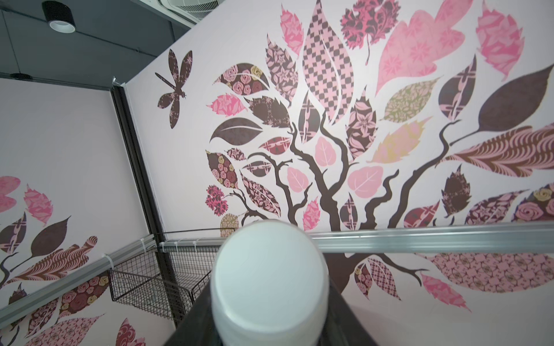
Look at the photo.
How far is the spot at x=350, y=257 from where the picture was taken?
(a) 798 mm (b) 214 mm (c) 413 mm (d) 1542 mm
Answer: (c)
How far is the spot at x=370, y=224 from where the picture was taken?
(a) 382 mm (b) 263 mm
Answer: (a)
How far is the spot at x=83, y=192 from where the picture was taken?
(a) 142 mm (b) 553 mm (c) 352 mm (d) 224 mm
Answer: (b)
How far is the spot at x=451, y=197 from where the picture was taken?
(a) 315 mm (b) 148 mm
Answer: (a)
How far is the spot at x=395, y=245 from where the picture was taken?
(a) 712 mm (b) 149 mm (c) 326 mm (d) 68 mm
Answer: (c)
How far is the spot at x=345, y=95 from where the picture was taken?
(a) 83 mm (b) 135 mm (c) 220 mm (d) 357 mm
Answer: (d)
